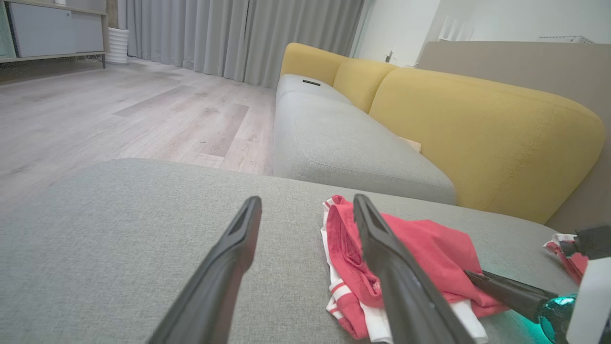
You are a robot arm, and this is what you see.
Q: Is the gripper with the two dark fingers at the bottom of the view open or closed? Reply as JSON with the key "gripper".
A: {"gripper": "open"}
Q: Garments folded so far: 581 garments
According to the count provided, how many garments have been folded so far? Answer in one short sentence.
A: So far, 581 garments have been folded.
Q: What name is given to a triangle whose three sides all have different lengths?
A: A scalene triangle
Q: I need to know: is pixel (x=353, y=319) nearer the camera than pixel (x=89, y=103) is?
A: yes
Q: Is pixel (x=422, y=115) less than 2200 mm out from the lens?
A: yes
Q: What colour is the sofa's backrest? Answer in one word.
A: Yellow
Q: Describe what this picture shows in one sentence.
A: A gripper's dark fingers reach over a grey upholstered surface with a red and white cloth on it, beside a grey and yellow sofa in a room with a pale wood-look floor and grey curtains.
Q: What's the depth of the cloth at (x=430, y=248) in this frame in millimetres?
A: 263
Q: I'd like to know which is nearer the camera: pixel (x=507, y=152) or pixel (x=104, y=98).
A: pixel (x=507, y=152)
